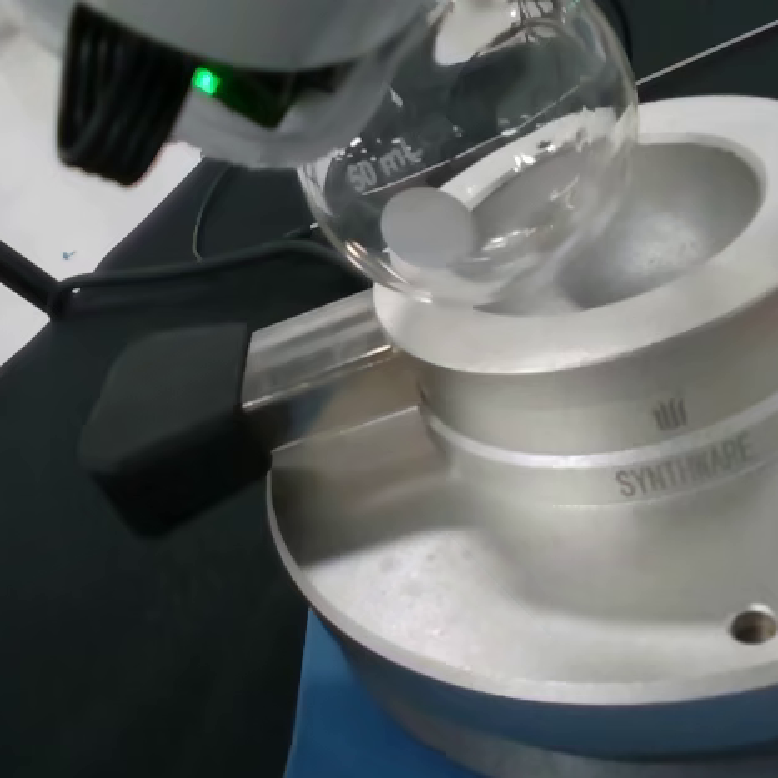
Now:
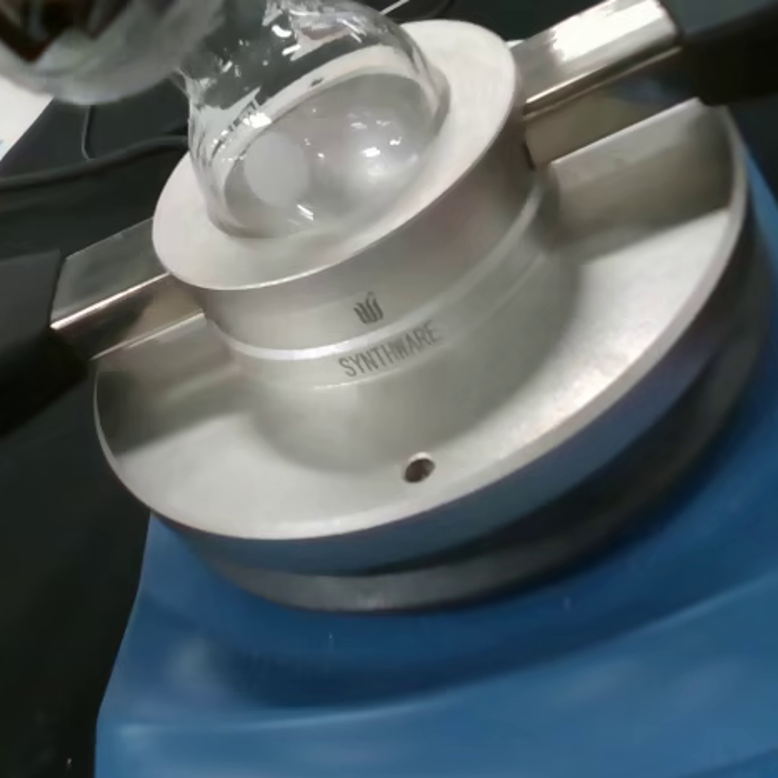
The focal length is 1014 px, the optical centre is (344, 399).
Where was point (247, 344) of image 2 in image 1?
[486, 444]
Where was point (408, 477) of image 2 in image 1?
[739, 635]
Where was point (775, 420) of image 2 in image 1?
out of view
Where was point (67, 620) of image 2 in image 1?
[160, 760]
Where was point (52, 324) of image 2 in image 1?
[243, 403]
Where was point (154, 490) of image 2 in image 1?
[355, 617]
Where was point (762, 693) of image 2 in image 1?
out of view
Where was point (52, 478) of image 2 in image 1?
[148, 590]
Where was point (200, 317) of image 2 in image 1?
[413, 411]
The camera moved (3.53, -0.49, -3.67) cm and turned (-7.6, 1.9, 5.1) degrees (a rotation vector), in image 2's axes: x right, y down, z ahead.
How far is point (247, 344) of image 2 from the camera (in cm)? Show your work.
Same point in image 1: (486, 444)
Lens distortion: small
Corrected for the turn = (486, 444) rotated by (7.6, -1.9, -5.1) degrees = (450, 298)
Parallax in x = 450 - 247 = 203 px
Pixels from centre = 450 - 344 = 106 px
Depth = (focal length * move right - pixels from centre * move ahead) / parallax = (1014 * 3.53 - 106 * (-3.67)) / 203 = (3579.42 - (-389.02)) / 203 = 3968.44 / 203 = 19.5 cm
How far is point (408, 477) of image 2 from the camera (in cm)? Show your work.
Same point in image 1: (739, 635)
Lens distortion: small
Corrected for the turn = (739, 635) rotated by (7.6, -1.9, -5.1) degrees = (706, 462)
Parallax in x = 706 - 408 = 298 px
Pixels from centre = 706 - 344 = 362 px
Depth = (focal length * move right - pixels from centre * move ahead) / parallax = (1014 * 3.53 - 362 * (-3.67)) / 298 = (3579.42 - (-1328.54)) / 298 = 4907.96 / 298 = 16.5 cm
